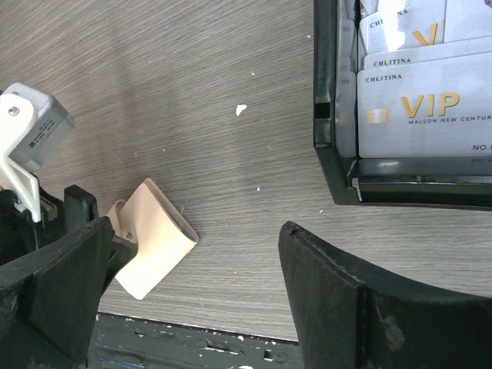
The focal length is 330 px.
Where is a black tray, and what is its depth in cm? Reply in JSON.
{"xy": [474, 184], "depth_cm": 15.3}
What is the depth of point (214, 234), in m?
0.289
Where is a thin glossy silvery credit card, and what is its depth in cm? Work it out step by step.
Pixel: (445, 108)
Opposite edges: (443, 59), (445, 156)
Apparent span = √((445 - 443)² + (156 - 59)²) = 97 px
Real span ≈ 5.3 cm
Distance from the camera = focal length · real span / apparent span = 330 · 5.3 / 97 = 18.0 cm
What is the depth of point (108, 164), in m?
0.342
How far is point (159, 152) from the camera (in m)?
0.304
